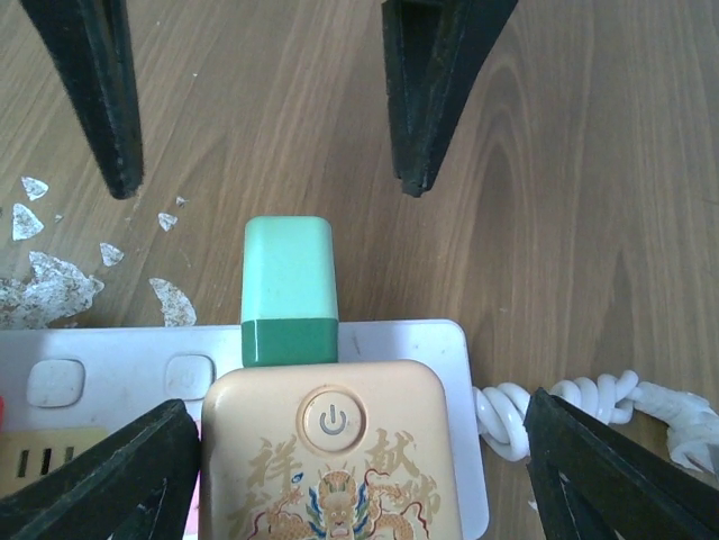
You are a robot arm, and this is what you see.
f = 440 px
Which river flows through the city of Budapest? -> The Danube
You're looking through the wrist camera. How would you move to aim straight at the point at 290,281? -> The offset is 0.020 metres to the left and 0.015 metres up.
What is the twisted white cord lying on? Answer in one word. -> Table
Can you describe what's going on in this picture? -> A black gripper is positioned over a brown wood-grain surface. Below it are a beige object with a power button and a colorful dragon design, a two-tone green block, and a pale plastic panel with a twisted white cord beside it. Some torn, whitish scraps are stuck to the surface on the left.
